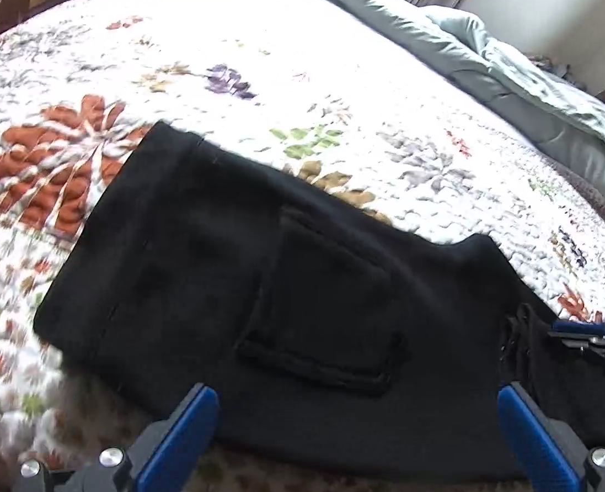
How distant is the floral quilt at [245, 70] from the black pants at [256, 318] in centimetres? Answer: Best guess: 35.8 centimetres.
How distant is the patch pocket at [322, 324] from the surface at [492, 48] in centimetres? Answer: Best guess: 114.4 centimetres.
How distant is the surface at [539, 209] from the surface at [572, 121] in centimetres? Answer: Best guess: 49.6 centimetres.
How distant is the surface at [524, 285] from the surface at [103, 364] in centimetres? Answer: Best guess: 34.9 centimetres.
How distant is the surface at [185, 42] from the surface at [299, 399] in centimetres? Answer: Best guess: 48.2 centimetres.
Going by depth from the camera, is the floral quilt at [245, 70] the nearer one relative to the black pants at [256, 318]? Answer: no
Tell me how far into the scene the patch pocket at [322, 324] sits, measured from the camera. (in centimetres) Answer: About 18.9 centimetres.
